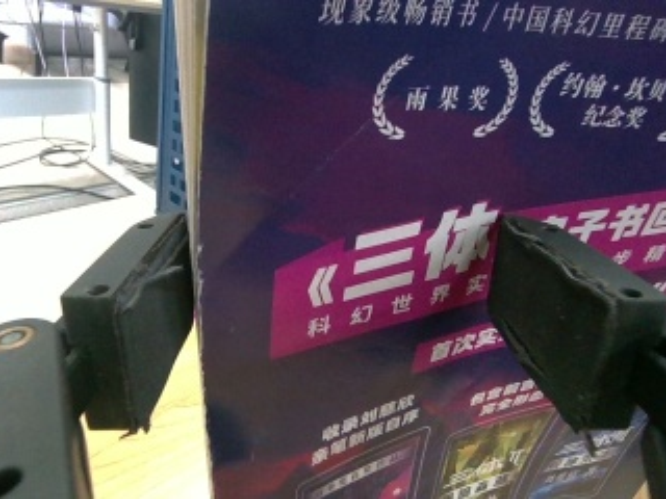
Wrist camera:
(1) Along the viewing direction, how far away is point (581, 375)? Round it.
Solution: 0.07 metres.
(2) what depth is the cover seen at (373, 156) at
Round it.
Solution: Roughly 0.08 metres.
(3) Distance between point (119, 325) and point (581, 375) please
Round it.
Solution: I'd say 0.07 metres.
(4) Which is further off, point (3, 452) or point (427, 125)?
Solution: Point (427, 125) is more distant.
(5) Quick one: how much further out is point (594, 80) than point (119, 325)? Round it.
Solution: That's about 0.02 metres.
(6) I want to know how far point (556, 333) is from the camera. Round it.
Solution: Its depth is about 0.08 metres.
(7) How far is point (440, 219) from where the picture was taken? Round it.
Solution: I'd estimate 0.09 metres.
